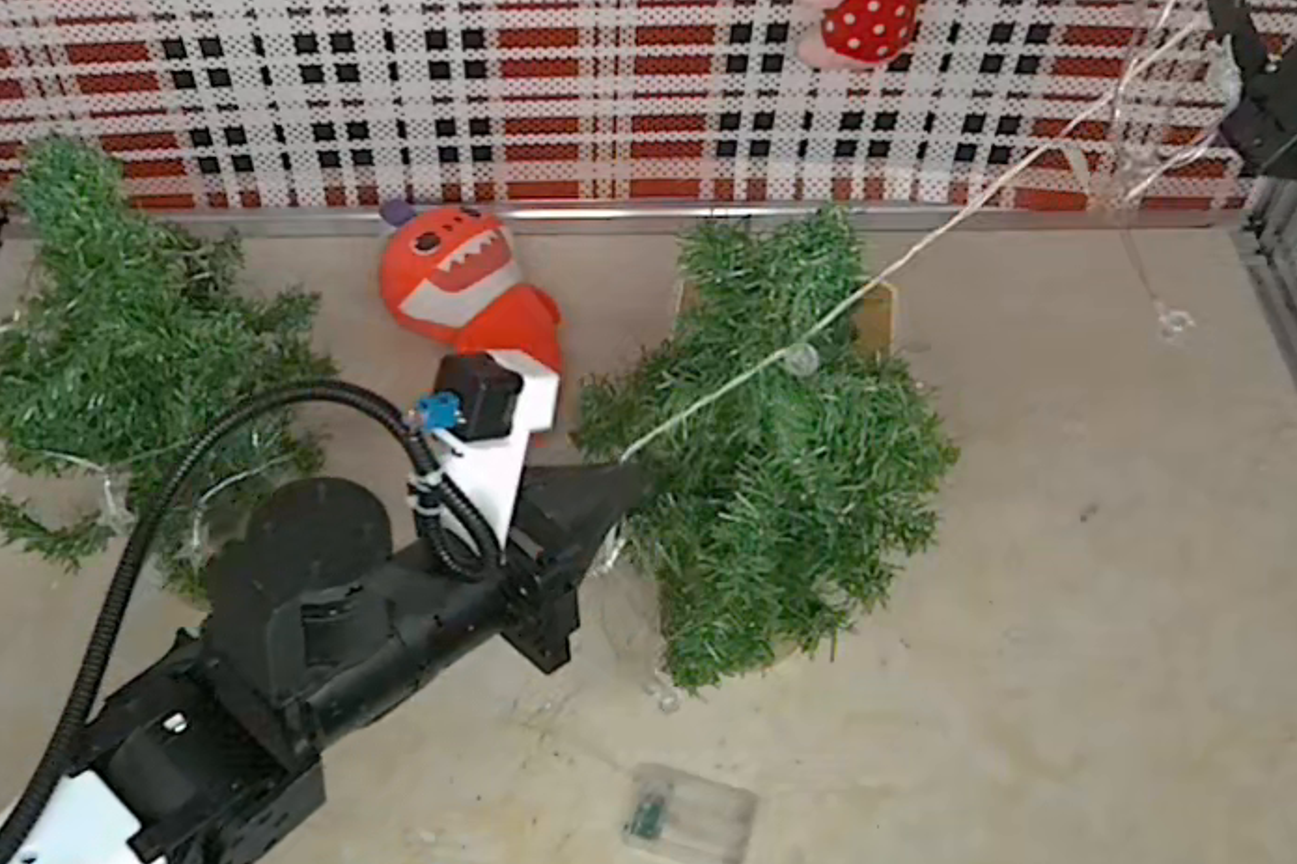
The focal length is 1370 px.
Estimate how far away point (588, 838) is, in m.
0.879
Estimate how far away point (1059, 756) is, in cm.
91.3
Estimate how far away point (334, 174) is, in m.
1.268
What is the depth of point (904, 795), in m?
0.905
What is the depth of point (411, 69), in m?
1.174
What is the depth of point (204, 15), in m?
1.120
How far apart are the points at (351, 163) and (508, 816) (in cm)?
62.0
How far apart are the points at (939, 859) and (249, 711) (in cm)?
51.3
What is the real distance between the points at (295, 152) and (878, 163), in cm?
53.7
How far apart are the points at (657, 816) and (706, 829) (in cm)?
3.3
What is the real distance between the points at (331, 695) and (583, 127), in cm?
75.9
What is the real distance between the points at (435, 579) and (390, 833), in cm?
35.7
